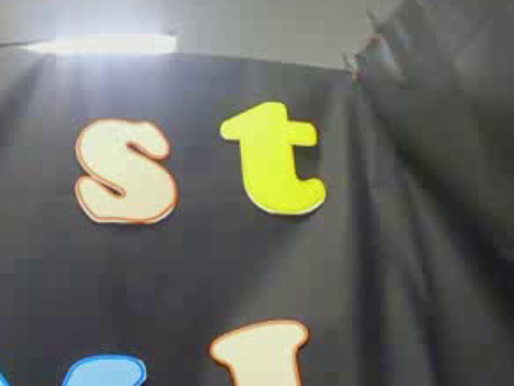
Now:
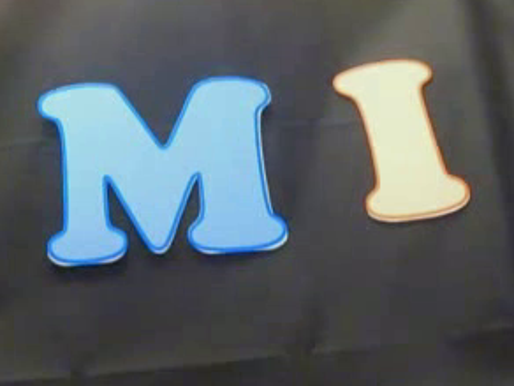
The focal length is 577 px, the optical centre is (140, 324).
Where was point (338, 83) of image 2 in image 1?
[215, 349]
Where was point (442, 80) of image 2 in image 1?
[318, 339]
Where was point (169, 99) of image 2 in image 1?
[47, 381]
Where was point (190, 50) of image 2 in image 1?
[71, 321]
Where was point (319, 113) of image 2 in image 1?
[194, 382]
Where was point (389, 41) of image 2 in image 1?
[271, 291]
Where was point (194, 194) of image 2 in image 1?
out of view
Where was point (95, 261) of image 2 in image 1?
out of view
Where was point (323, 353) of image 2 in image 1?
out of view
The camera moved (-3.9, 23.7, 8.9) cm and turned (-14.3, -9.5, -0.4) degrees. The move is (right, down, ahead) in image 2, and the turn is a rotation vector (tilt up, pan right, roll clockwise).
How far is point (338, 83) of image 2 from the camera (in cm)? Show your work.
In image 1: (215, 349)
Lens distortion: too large to triangulate
Depth by eye ~ 74.6 cm
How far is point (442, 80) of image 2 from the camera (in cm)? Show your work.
In image 1: (318, 339)
Lens distortion: too large to triangulate
Depth by eye ~ 73.8 cm
